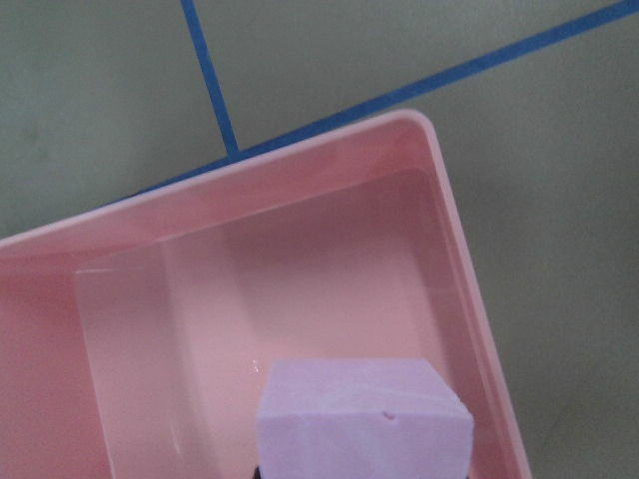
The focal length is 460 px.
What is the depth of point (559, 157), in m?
0.286
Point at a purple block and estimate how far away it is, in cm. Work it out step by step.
Position in the image: (337, 418)
Edge pixels: (257, 419), (472, 419)
Span in pixels = 472 − 257 = 215 px
True span ≈ 5.8 cm
Depth = focal length × true span / span in pixels = 460 × 5.8 / 215 = 12.4 cm
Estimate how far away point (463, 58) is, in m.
0.301
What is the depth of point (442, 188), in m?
0.205
